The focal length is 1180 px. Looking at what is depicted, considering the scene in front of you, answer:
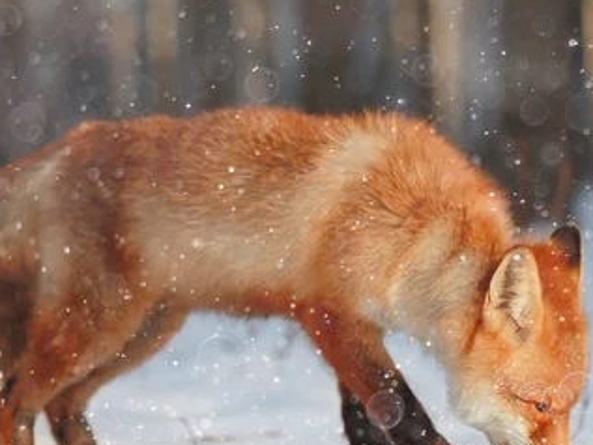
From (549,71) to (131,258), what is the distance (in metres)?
13.2

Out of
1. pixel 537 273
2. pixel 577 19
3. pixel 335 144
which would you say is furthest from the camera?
pixel 577 19

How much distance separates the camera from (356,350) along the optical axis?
4.17 metres

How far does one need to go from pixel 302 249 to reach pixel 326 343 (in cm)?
39

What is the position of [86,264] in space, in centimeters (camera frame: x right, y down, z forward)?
(-80, 16, 455)

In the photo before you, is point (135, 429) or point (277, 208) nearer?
point (277, 208)

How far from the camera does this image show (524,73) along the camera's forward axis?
16.8 meters

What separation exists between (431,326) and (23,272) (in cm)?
163

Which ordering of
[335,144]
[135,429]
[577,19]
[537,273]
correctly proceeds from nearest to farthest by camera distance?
[537,273], [335,144], [135,429], [577,19]

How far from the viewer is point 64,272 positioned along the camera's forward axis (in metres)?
4.56

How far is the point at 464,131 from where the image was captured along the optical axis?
15240 millimetres

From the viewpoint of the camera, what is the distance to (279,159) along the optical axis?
4596 mm

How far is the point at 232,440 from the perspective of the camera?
521 cm

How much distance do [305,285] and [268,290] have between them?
0.20 m

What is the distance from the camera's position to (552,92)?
14880 millimetres

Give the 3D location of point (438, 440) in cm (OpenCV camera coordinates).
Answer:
(49, 75, 403)

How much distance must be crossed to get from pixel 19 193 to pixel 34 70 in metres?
21.4

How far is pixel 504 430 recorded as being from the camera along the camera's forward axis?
3998 mm

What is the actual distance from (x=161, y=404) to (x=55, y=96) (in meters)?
20.9

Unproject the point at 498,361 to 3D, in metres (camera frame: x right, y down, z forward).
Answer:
(0.70, 0.48, 4.01)

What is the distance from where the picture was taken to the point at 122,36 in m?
21.5

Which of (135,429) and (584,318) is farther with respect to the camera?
(135,429)

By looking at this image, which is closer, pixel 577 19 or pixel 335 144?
pixel 335 144
